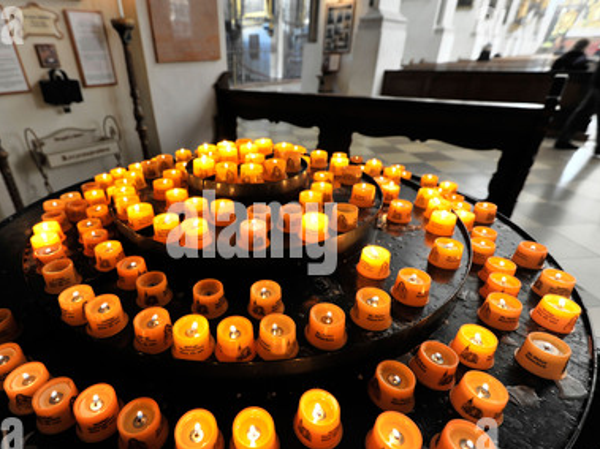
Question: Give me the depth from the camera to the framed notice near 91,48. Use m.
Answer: 1.787 m, roughly.

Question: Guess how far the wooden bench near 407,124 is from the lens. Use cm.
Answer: That's 161.4 cm.

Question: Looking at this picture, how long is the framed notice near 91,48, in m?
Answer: It's about 0.351 m long.

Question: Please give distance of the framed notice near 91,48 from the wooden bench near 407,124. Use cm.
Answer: The distance is about 145.2 cm.

